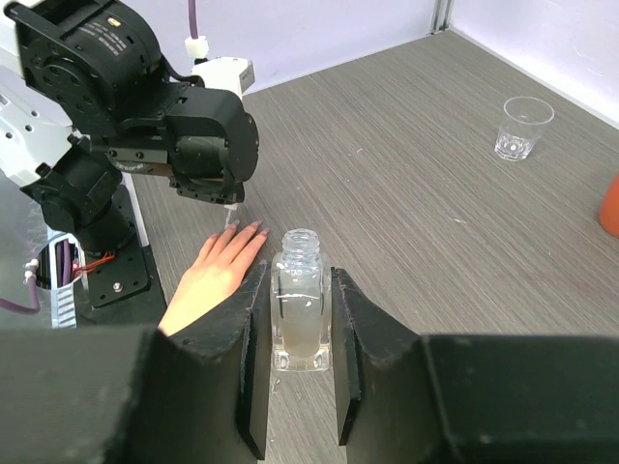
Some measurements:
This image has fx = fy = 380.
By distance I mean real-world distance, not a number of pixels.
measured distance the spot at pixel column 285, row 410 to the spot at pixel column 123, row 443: 36.3cm
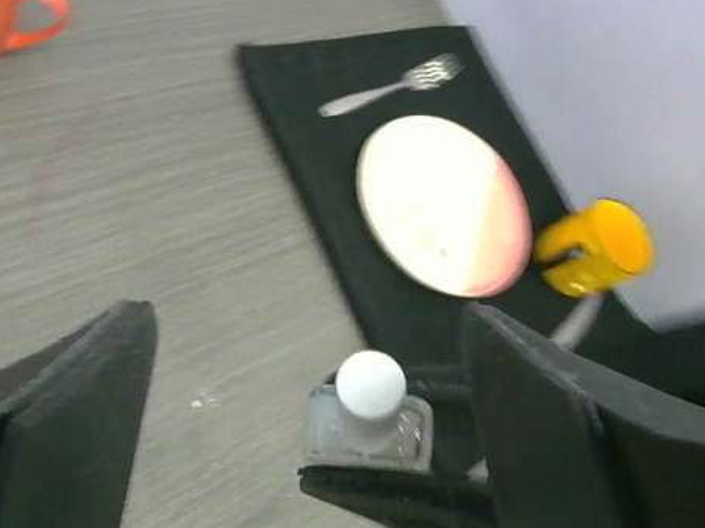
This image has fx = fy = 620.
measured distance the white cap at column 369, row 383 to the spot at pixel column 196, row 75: 50.0cm
